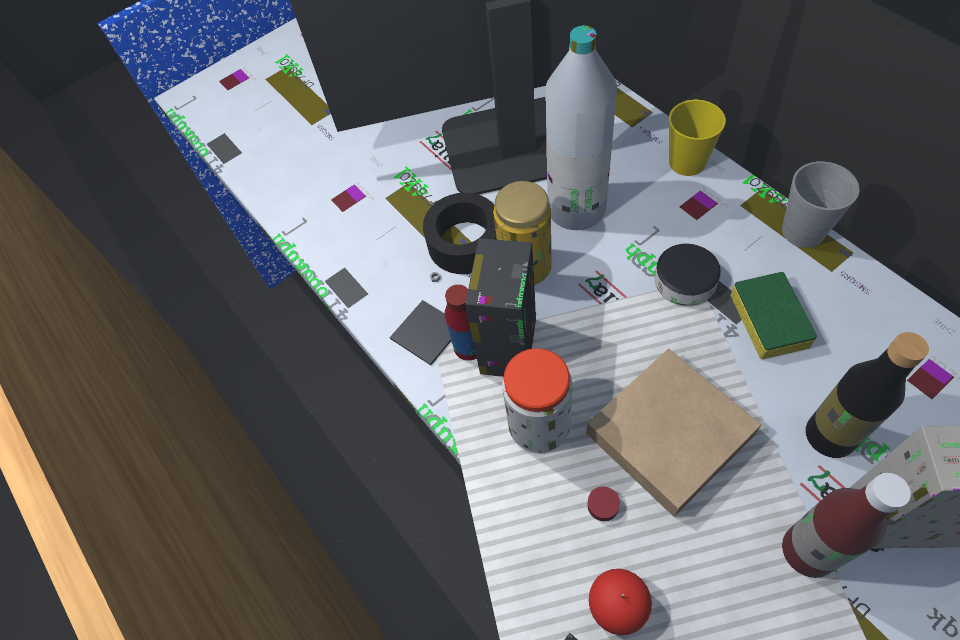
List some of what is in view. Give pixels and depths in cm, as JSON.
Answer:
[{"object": "can", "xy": [687, 274], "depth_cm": 96.8}]

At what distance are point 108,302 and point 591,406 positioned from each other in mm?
764

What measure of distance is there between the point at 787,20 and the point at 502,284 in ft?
2.069

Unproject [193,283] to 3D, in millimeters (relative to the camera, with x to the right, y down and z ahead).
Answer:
(-752, -96, 1881)

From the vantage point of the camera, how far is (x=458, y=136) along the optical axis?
46.09 inches

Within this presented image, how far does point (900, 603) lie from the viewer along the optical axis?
0.776 m

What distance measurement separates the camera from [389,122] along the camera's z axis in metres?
1.216

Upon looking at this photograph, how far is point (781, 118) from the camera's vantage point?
3.848 feet

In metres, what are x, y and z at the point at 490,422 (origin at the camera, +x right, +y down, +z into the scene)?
(0.014, 0.132, 0.925)

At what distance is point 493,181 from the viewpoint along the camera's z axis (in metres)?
1.116

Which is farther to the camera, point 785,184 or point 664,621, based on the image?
point 785,184

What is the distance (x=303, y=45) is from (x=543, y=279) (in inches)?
27.44

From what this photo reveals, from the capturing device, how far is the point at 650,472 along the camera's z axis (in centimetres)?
83.5

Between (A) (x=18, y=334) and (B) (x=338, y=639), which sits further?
(B) (x=338, y=639)

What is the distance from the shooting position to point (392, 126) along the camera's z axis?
1.210 metres

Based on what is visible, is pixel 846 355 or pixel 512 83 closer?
pixel 846 355

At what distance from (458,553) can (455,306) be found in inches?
30.84

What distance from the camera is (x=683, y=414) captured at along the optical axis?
86.6 centimetres
